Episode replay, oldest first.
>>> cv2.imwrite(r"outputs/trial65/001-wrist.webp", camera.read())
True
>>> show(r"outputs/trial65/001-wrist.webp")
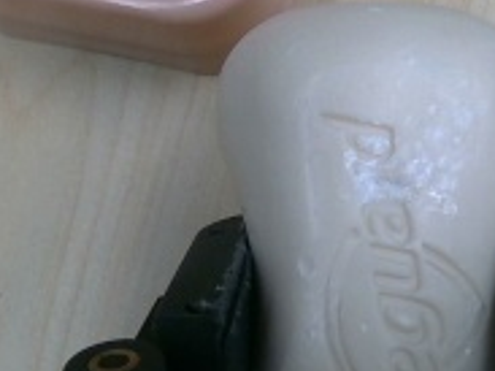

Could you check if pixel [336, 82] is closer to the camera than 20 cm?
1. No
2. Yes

2. Yes

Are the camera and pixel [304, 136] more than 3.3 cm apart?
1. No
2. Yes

2. Yes

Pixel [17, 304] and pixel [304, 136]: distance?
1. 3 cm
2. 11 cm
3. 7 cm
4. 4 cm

2. 11 cm

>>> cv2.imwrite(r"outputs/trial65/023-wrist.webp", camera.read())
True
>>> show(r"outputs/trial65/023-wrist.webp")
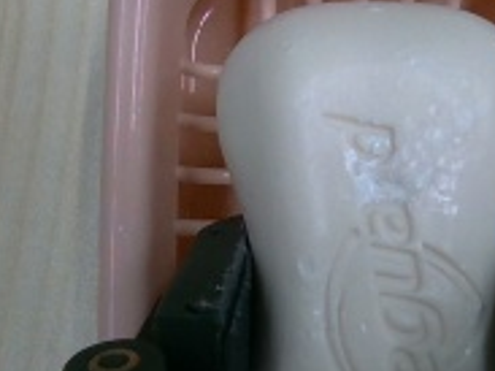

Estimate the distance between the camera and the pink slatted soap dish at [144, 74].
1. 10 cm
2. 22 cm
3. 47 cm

1. 10 cm

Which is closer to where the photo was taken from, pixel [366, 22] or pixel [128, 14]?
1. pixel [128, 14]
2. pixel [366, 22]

2. pixel [366, 22]

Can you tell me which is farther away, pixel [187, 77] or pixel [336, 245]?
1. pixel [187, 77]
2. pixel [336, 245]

1. pixel [187, 77]

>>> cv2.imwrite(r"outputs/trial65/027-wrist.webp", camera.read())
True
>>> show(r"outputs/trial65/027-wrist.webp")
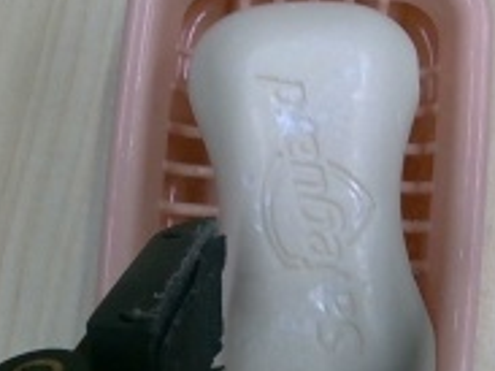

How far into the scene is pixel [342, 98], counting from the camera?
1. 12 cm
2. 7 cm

1. 12 cm

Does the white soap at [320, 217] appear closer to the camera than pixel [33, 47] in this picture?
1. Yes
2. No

1. Yes

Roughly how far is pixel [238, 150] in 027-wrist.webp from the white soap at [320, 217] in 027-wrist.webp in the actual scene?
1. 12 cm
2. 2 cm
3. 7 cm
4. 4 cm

2. 2 cm

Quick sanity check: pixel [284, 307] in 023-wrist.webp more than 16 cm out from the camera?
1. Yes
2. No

2. No

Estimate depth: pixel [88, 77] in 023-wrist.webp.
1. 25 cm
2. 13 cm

2. 13 cm

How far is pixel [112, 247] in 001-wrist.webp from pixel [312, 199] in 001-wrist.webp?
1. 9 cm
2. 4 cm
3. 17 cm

1. 9 cm

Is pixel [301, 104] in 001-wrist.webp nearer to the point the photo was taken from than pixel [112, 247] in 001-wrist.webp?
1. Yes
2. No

1. Yes

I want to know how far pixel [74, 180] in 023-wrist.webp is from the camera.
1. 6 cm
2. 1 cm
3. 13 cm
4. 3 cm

3. 13 cm

